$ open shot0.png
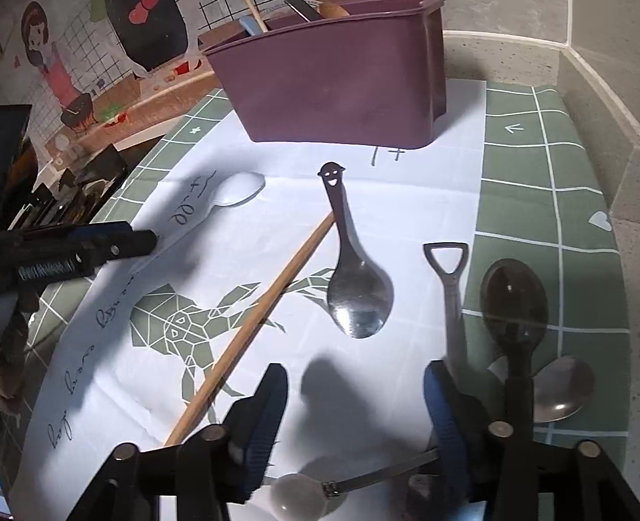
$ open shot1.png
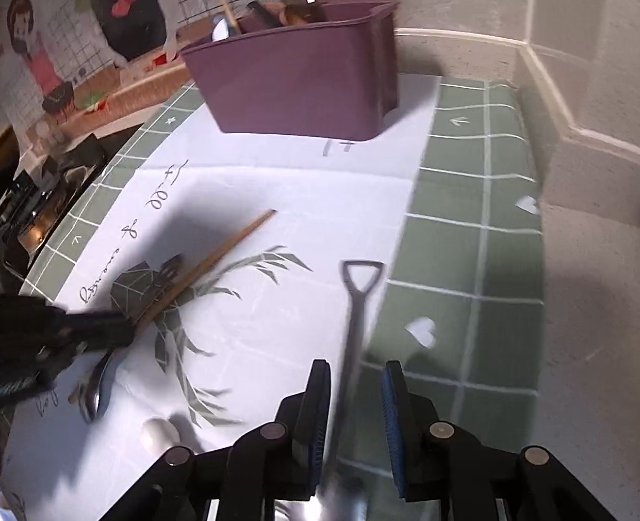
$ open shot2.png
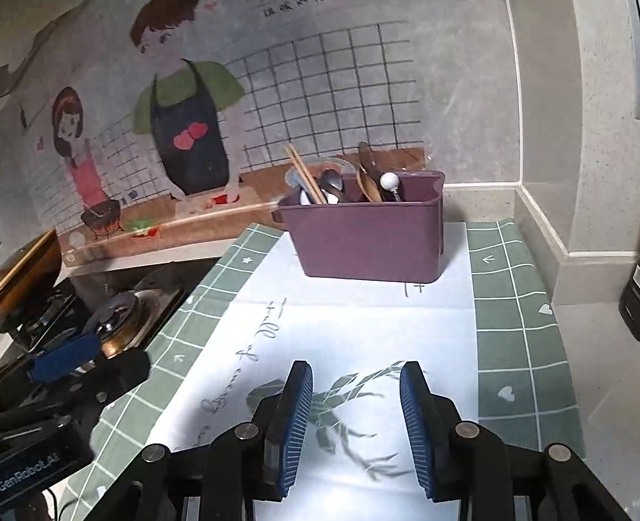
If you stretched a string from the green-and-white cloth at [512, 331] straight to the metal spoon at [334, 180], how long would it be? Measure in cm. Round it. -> 28 centimeters
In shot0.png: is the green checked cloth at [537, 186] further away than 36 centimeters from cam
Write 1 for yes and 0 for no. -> 0
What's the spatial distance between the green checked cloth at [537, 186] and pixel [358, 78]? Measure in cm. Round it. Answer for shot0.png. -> 13 centimeters
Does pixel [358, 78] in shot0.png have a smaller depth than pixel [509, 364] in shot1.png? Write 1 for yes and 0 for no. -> 0
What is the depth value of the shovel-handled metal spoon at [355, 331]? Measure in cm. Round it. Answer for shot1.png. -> 15 centimeters
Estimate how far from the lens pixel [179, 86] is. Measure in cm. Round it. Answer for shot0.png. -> 42 centimeters
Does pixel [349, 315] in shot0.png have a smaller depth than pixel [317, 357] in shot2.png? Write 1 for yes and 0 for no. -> 1
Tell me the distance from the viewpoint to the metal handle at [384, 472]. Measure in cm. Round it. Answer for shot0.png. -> 10 centimeters
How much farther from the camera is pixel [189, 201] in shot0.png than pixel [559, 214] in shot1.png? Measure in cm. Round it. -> 10 centimeters
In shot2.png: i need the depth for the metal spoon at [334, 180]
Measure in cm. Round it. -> 40 centimeters
